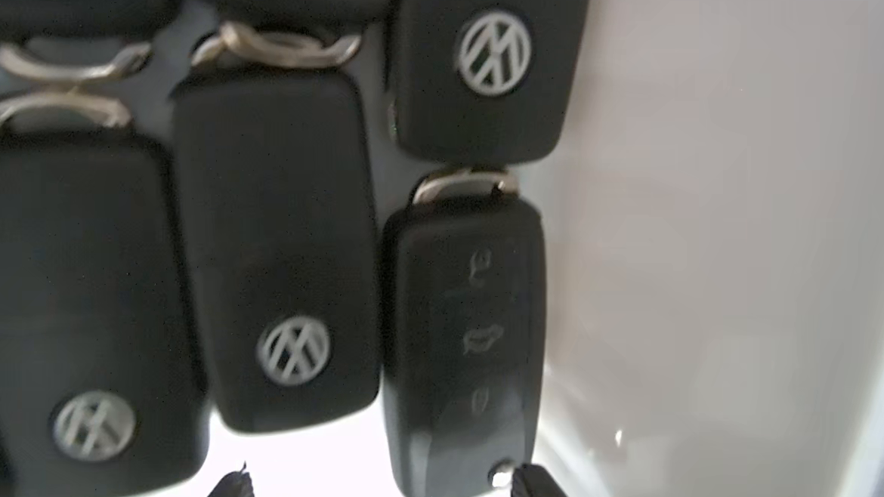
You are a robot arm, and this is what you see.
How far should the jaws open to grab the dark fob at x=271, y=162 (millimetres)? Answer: 31 mm
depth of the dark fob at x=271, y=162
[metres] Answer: 0.080 m
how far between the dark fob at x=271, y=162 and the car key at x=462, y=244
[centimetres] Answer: 3.6 cm
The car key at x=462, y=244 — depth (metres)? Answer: 0.091 m
